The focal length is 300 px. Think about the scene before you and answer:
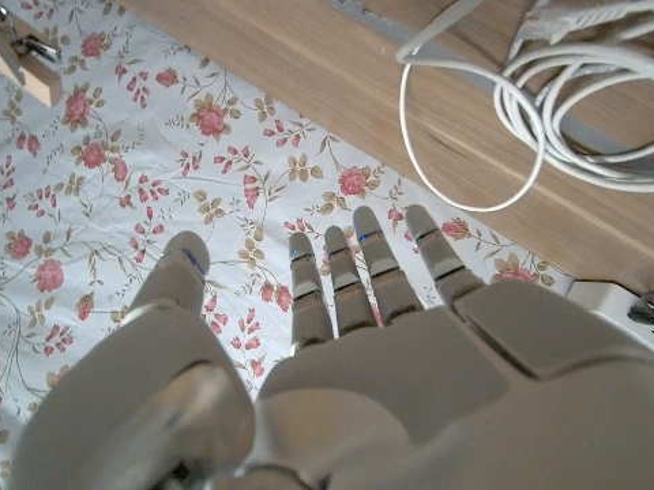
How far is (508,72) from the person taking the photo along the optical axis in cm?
23.0

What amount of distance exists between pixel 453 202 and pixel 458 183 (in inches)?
1.78

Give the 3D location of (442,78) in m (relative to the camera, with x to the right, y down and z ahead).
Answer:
(0.104, -0.140, 0.285)

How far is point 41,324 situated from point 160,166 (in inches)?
13.95

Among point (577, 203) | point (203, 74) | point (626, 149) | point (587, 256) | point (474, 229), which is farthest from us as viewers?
point (203, 74)

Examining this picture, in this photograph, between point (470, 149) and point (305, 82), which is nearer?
point (470, 149)

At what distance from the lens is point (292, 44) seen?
370 millimetres

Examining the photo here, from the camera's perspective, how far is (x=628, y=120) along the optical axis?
0.739 ft

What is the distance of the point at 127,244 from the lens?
55.2 cm

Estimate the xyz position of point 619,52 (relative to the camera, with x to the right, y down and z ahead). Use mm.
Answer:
(157, -95, 173)

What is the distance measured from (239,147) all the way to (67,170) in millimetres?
355

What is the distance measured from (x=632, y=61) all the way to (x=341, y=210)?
380mm

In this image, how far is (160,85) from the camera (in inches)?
22.84

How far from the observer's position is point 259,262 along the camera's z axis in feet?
1.718

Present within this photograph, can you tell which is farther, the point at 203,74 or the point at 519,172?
the point at 203,74

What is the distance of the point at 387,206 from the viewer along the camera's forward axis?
0.521 metres

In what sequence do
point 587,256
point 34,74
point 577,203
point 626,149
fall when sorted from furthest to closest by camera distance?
1. point 587,256
2. point 577,203
3. point 626,149
4. point 34,74

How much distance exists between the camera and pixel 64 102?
23.52 inches

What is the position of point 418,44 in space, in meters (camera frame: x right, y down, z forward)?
(0.072, -0.147, 0.248)

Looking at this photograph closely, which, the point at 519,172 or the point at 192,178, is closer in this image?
the point at 519,172

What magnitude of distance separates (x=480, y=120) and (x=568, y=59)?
11.4 cm

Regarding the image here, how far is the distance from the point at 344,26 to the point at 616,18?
8.16 inches

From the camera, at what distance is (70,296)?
550 mm
